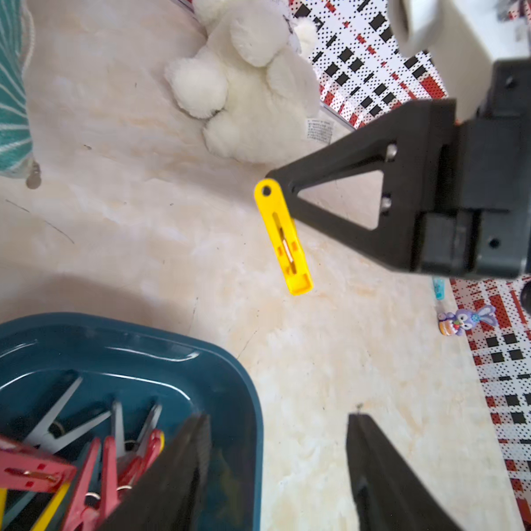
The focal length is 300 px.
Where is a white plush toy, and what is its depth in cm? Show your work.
Location: (252, 88)
Edges: (168, 83), (318, 83)
Size in pixels = 318 − 168 = 150 px
Physical size ≈ 14.7 cm
Distance = focal length × physical size ÷ size in pixels = 300 × 14.7 ÷ 150 = 29.4 cm
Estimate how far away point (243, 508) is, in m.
0.178
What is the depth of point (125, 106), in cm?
28.3
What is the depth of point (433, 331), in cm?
53.3
